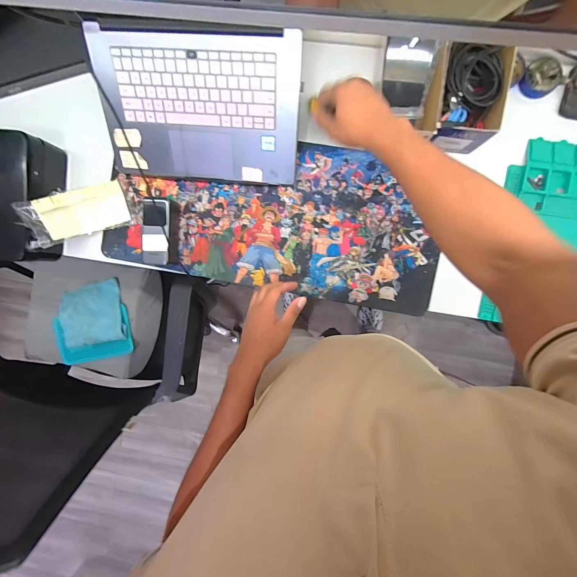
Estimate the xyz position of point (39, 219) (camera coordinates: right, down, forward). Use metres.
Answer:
(-0.465, -0.130, 0.540)

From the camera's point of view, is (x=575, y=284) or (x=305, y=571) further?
(x=575, y=284)

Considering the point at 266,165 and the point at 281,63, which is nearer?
the point at 281,63

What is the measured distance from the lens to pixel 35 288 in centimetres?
80.2

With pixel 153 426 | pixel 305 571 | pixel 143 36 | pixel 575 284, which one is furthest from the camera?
pixel 153 426

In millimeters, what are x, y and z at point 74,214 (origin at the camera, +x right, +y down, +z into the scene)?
(-424, -147, 573)

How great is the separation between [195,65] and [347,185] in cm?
32.6

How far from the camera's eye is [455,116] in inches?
17.77

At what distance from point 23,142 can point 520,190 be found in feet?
2.99

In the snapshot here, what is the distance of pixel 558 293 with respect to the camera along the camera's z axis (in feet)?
0.75

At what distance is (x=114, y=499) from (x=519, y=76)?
6.607 ft

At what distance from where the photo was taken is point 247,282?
0.60m

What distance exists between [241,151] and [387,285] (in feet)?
1.25

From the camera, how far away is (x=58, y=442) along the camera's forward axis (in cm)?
155.0

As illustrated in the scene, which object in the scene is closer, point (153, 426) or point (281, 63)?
point (281, 63)

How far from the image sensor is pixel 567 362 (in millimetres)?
189

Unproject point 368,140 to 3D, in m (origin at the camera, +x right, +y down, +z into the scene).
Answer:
(0.108, -0.201, 0.393)

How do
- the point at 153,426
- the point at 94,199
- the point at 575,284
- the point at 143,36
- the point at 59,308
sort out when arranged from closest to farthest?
the point at 575,284, the point at 143,36, the point at 94,199, the point at 59,308, the point at 153,426

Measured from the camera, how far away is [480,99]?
1.496 ft

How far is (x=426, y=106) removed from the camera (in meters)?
0.50

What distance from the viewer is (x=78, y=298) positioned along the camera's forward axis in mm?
811

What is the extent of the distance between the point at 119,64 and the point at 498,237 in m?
0.62

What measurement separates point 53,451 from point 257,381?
1.76 meters
